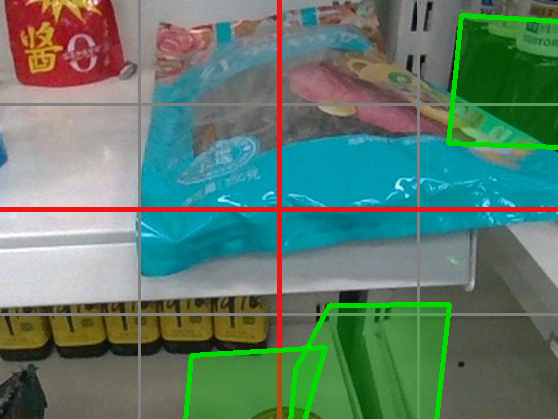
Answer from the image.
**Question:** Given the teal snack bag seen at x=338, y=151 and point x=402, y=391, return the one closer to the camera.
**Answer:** the teal snack bag seen at x=338, y=151

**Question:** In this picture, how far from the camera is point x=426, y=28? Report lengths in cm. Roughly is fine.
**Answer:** approximately 63 centimeters

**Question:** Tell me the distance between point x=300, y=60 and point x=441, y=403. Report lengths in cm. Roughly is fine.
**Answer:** approximately 40 centimeters

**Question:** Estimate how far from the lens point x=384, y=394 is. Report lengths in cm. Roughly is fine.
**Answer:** approximately 67 centimeters

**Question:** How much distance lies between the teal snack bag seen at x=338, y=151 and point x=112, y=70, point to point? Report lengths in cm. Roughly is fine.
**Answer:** approximately 34 centimeters

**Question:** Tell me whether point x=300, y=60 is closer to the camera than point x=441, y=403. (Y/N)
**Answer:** Y

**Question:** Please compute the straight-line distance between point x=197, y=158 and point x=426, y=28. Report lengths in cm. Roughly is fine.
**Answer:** approximately 38 centimeters

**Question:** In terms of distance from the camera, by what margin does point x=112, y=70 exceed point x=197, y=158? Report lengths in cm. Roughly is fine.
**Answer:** approximately 24 centimeters

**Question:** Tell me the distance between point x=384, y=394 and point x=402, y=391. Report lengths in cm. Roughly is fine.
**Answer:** approximately 2 centimeters

